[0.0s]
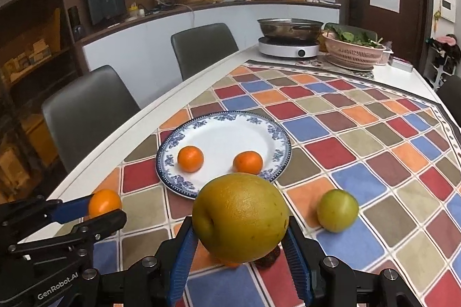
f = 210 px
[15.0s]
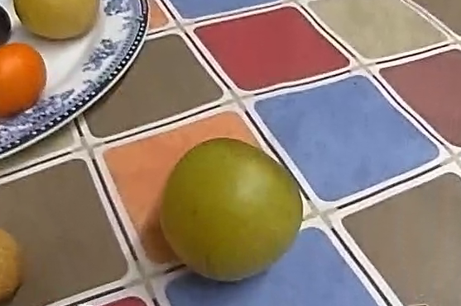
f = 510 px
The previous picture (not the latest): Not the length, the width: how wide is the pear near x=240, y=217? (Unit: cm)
4.4 cm.
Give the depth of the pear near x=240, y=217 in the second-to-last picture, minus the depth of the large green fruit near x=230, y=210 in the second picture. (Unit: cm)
-7.2 cm.
